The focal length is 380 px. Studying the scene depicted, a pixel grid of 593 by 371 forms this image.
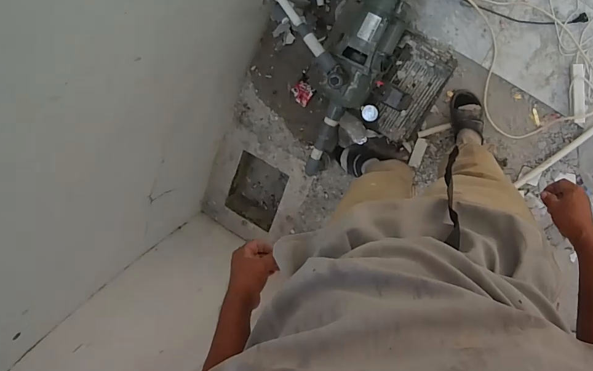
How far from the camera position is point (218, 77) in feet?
4.098

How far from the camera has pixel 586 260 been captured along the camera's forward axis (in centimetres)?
42.1

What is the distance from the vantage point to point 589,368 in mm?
183

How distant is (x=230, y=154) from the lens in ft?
5.238

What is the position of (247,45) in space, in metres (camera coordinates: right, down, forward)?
(-0.196, -0.488, 1.296)

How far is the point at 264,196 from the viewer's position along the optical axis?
70.85 inches

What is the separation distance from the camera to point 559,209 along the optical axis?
19.44 inches

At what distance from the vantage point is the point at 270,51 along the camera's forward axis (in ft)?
4.480

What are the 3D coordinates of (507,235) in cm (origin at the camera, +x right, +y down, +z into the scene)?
(24.2, 6.5, 39.2)

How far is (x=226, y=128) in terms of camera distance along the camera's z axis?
5.041 ft

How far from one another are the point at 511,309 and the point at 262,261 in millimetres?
430

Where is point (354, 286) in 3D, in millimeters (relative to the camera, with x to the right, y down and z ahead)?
(47, 89, 324)

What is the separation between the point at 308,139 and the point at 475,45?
0.689 m

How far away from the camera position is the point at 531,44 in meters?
1.008

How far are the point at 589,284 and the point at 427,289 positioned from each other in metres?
0.308
